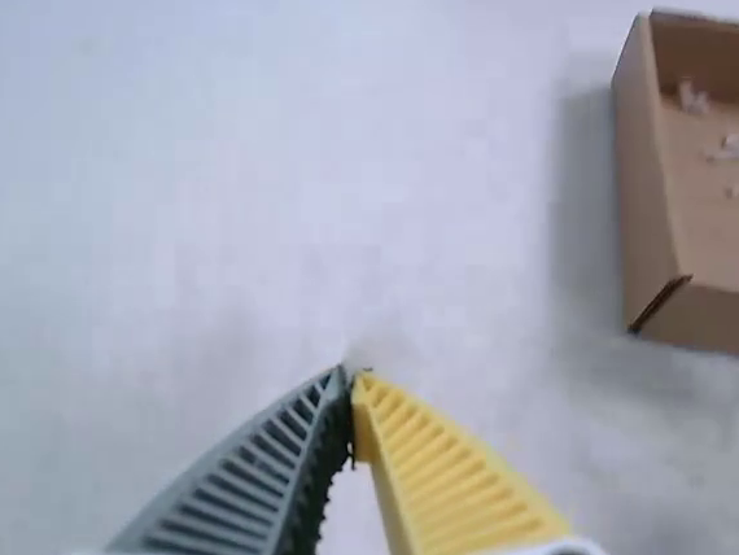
The picture puts the surface at (554, 328) at a depth of 10 inches.
The picture puts the box at pixel (655, 187) at a depth of 10 inches.
The distance between the camera and the surface at (377, 3) comes out to 16 inches.
The segment joining the surface at (611, 236) and the surface at (160, 389) has a length of 9 inches.
Between the surface at (160, 389) and the surface at (611, 236), the object deeper in the scene is the surface at (611, 236).
